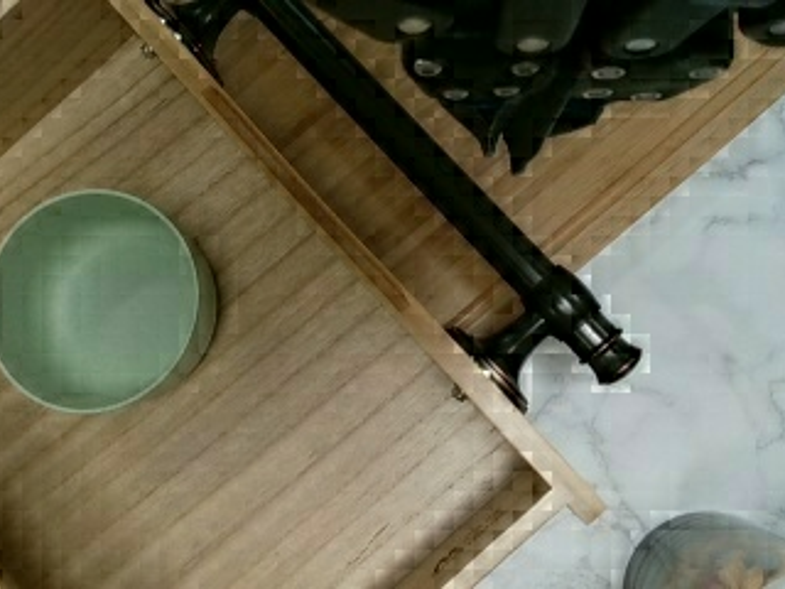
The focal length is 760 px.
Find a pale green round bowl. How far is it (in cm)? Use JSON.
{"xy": [99, 298], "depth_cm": 43.1}
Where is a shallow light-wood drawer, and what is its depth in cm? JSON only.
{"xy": [315, 492], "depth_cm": 41.4}
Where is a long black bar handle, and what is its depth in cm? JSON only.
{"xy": [440, 185], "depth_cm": 36.6}
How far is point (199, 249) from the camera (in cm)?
40.9
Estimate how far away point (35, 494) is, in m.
0.430
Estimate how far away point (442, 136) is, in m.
0.443
